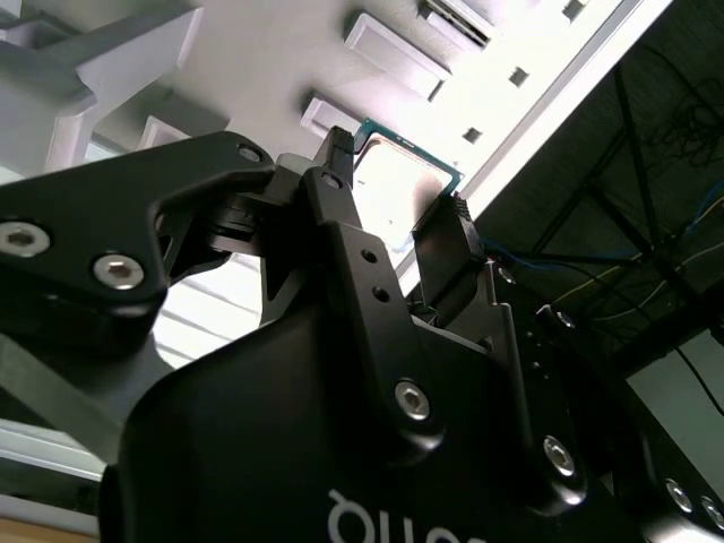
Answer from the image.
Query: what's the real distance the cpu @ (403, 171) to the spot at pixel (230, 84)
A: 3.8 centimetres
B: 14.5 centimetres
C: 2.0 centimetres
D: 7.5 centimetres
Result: B
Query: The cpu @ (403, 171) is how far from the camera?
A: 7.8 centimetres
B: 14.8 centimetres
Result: B
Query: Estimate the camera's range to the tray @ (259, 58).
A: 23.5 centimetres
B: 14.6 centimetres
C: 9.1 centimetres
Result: A
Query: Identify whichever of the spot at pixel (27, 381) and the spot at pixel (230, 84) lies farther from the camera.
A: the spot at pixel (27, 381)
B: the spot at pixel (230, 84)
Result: B
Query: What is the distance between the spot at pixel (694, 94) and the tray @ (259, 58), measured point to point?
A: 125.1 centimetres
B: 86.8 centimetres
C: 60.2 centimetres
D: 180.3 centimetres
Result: A
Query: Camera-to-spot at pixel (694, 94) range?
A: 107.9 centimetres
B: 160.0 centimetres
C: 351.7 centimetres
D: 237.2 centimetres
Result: A
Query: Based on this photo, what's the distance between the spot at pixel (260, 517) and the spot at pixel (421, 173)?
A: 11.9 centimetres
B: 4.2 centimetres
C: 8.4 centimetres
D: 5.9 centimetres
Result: A
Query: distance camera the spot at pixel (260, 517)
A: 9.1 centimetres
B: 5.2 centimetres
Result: B
